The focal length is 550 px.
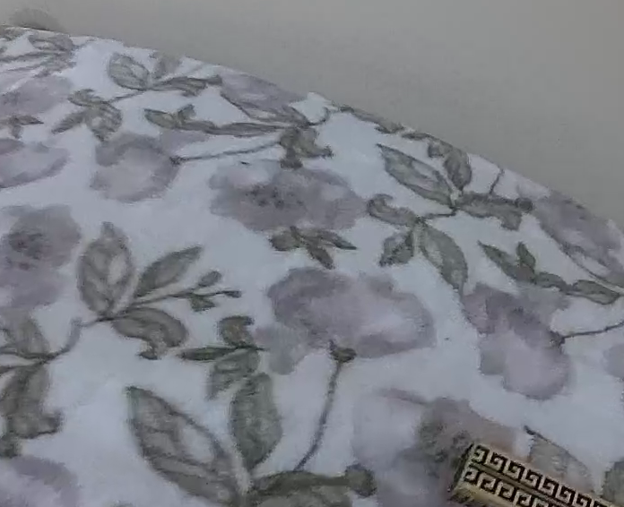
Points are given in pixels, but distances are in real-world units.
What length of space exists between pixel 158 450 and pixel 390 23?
0.937 ft

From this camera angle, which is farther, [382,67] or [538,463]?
[382,67]

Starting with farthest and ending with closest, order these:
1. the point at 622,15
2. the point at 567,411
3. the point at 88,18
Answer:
the point at 88,18
the point at 622,15
the point at 567,411

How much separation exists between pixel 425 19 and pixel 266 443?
270mm

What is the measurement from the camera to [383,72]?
0.354m

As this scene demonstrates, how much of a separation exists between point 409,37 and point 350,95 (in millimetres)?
60

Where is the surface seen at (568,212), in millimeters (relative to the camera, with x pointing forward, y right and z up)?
(302, 150, 30)

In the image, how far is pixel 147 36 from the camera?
0.412 meters

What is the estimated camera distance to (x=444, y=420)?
0.198 meters

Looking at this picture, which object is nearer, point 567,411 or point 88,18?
point 567,411

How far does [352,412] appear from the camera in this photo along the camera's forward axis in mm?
197

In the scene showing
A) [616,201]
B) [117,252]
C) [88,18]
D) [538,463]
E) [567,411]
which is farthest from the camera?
[88,18]

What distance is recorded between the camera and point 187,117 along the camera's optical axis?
1.055ft

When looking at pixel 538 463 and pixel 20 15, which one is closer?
pixel 538 463

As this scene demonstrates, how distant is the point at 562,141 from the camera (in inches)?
12.75

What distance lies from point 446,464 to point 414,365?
4.4 centimetres

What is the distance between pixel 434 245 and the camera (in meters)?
0.266

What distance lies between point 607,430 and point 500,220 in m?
0.128

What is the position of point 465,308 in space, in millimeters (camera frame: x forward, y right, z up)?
(240, 69, -24)

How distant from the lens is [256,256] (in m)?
0.248

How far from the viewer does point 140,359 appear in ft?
0.669

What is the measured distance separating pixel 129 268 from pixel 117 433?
0.080m

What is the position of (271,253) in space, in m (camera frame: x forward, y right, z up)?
(0.250, -0.018, 0.000)
